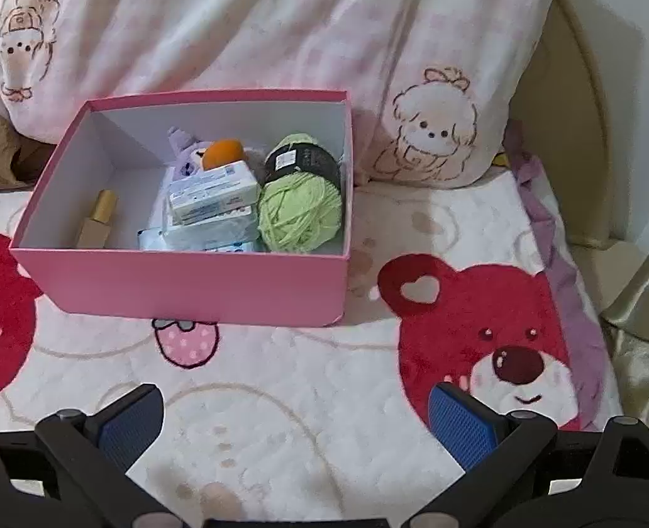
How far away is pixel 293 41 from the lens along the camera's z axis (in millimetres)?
444

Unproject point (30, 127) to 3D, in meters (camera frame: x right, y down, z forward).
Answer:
(-0.345, -0.168, 0.468)

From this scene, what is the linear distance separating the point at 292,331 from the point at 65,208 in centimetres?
25.7

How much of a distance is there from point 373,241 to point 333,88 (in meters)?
0.161

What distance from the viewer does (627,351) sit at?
632 mm

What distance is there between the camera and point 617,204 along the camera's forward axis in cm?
76.2

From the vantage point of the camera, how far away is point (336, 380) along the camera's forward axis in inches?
15.09

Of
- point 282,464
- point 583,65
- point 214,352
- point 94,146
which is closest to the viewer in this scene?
point 282,464

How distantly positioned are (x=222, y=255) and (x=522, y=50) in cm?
36.5

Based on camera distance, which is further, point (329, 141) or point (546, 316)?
point (329, 141)

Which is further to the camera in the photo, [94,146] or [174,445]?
[94,146]

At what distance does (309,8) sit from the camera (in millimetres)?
421

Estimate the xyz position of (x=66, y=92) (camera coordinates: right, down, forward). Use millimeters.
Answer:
(-282, -195, 446)

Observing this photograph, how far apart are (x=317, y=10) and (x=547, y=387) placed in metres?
0.411

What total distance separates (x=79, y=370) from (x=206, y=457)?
146 millimetres

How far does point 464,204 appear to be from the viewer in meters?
0.501

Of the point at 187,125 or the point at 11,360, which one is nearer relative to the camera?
the point at 11,360

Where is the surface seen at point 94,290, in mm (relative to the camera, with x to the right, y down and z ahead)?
(-198, 21, 376)

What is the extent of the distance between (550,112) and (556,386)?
40.6 cm

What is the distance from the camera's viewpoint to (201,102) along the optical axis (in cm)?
45.1

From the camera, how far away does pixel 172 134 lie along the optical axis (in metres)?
0.472

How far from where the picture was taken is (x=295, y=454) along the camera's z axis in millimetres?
342

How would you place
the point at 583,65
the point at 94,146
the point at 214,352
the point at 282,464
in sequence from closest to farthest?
the point at 282,464
the point at 214,352
the point at 94,146
the point at 583,65
